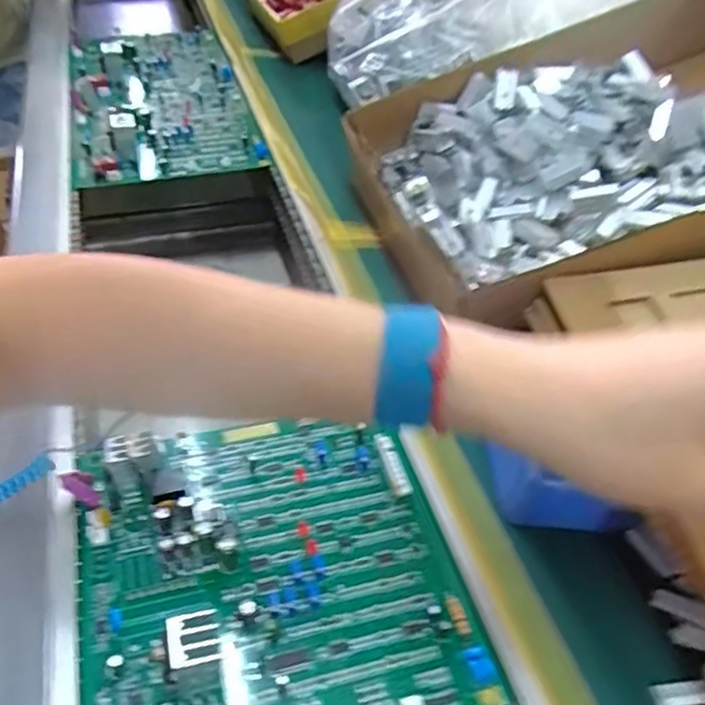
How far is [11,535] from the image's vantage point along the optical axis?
0.319 meters

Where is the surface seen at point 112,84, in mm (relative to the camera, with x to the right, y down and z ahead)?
(-280, -313, 709)

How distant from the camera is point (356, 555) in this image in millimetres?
342

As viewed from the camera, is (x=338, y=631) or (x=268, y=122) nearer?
(x=338, y=631)

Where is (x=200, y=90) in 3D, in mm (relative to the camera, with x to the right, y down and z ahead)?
(-177, -304, 713)

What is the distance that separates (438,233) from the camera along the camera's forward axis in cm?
48.0

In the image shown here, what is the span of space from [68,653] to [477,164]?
43.5 centimetres

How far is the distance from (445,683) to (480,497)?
89mm

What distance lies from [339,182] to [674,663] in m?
0.625

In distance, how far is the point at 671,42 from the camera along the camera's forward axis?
580 millimetres

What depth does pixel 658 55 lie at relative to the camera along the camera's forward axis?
0.584 meters

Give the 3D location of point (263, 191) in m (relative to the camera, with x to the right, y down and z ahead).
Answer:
(-0.099, -0.178, 0.693)

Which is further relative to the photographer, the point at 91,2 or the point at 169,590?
the point at 91,2

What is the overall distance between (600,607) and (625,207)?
0.275 metres

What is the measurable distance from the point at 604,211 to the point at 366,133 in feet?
0.671

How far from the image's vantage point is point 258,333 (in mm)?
245

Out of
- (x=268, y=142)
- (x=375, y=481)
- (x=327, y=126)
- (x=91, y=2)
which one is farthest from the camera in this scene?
(x=91, y=2)

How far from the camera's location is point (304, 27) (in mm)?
739

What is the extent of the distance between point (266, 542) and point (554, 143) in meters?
0.372

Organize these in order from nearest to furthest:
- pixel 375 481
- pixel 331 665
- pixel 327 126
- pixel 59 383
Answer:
pixel 59 383 → pixel 331 665 → pixel 375 481 → pixel 327 126

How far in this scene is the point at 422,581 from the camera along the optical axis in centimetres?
33.5

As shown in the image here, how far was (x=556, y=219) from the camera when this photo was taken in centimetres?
48.6

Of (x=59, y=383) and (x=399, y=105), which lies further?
(x=399, y=105)
